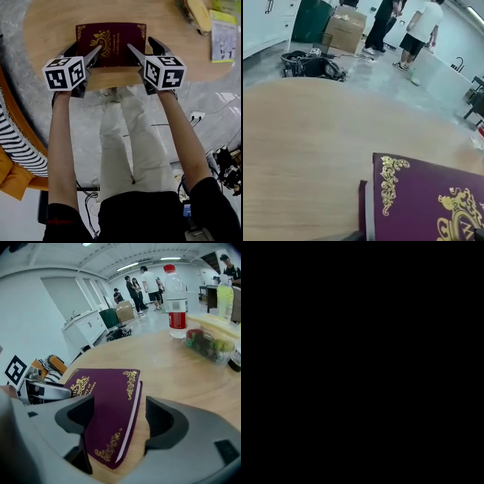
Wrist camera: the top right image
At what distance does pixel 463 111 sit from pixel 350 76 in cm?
235.2

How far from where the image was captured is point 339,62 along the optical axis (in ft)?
6.264

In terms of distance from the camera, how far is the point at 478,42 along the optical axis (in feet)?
12.908

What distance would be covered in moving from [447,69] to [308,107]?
247.6 cm

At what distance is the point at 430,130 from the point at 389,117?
0.323 ft

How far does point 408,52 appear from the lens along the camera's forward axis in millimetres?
2653

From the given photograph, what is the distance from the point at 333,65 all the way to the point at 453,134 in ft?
4.211

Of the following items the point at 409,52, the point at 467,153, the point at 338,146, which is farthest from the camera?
the point at 409,52

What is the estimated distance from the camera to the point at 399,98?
5.299ft

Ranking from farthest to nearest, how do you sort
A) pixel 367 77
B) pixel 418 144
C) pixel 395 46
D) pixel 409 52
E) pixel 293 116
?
pixel 395 46, pixel 409 52, pixel 367 77, pixel 418 144, pixel 293 116

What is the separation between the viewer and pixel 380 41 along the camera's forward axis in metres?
3.569

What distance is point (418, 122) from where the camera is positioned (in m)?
0.295

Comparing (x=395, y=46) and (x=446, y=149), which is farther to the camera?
(x=395, y=46)

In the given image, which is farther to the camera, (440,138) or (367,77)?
(367,77)

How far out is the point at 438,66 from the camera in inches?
83.39

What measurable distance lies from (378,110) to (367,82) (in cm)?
144.4

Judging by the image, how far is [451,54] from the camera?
4.403 m

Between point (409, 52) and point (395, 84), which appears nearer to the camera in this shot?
point (395, 84)

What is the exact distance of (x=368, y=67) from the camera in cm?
214.3

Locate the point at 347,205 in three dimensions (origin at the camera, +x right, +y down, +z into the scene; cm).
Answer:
(-2.0, 7.7, 11.9)

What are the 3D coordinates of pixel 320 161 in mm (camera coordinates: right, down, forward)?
(-48, 42, 155)

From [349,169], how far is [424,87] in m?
2.502

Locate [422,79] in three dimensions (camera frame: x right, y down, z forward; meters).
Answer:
(0.993, -0.781, 2.400)
